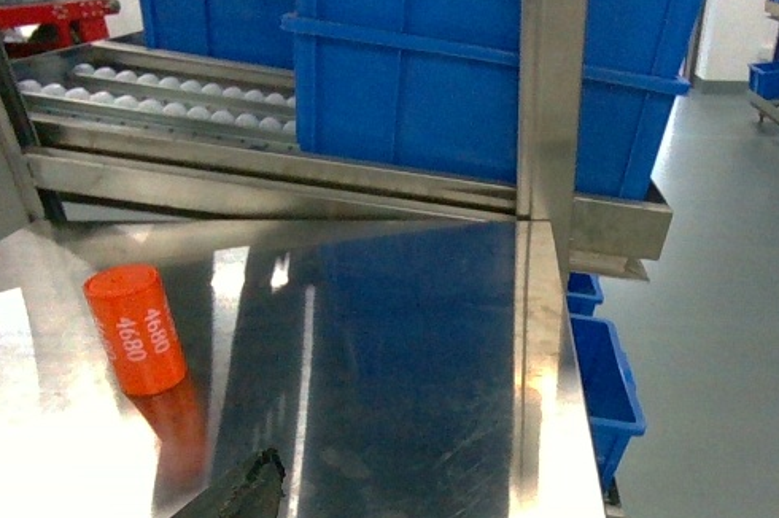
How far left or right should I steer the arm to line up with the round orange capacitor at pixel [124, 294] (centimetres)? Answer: 24.3 cm left
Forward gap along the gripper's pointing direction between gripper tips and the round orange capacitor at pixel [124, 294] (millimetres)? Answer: 289 mm
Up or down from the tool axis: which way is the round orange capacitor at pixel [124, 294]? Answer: down
